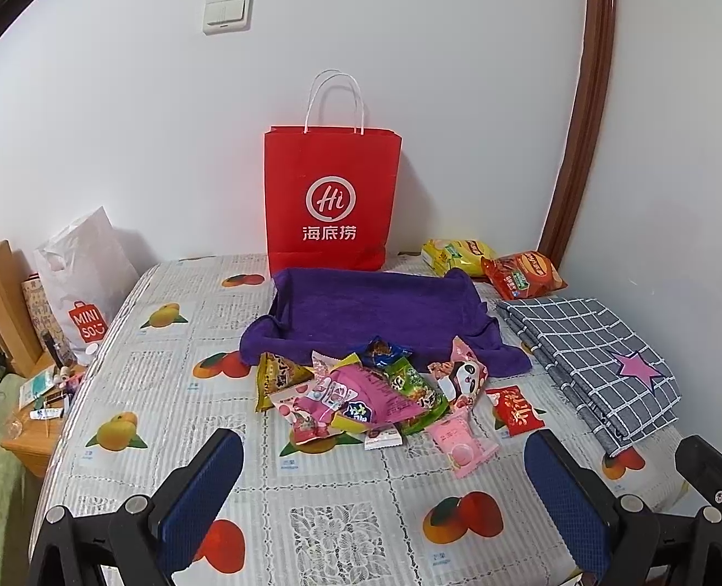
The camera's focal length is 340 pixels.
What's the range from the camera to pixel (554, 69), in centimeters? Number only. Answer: 56.5
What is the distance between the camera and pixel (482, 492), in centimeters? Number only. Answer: 27.5
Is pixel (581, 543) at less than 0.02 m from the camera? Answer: no
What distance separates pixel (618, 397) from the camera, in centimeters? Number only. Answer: 34.8
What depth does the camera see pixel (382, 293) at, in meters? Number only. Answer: 0.585
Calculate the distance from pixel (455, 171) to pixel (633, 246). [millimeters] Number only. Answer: 430
